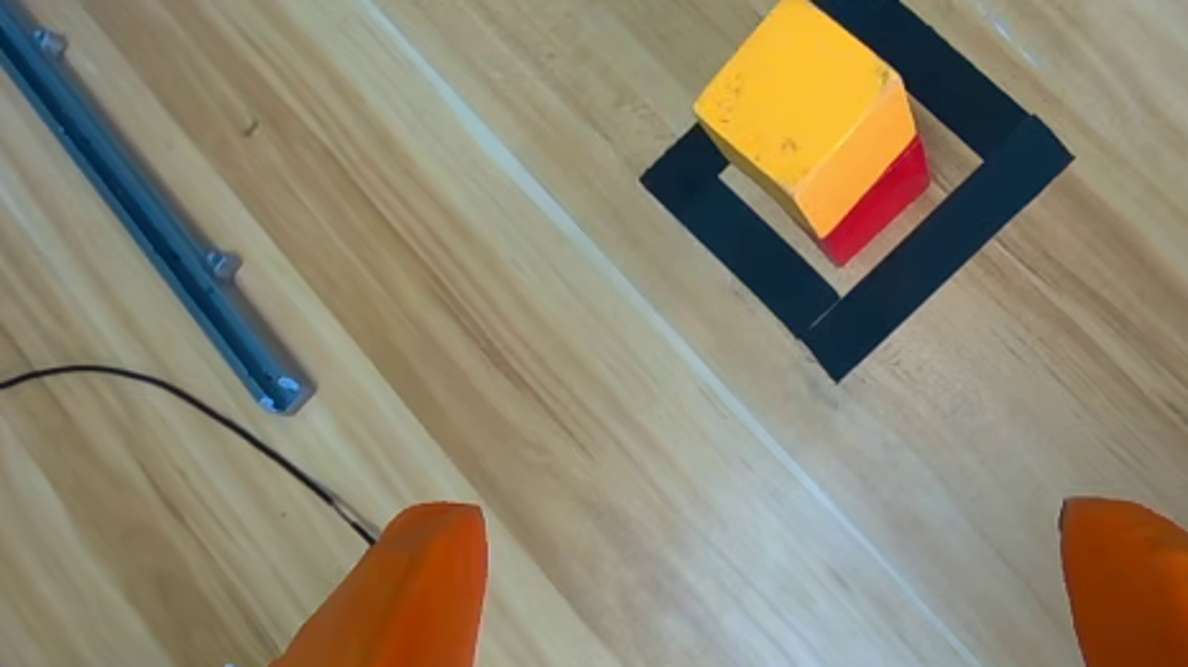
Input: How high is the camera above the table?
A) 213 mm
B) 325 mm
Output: B
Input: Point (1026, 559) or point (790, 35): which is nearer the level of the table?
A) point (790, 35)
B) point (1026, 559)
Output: B
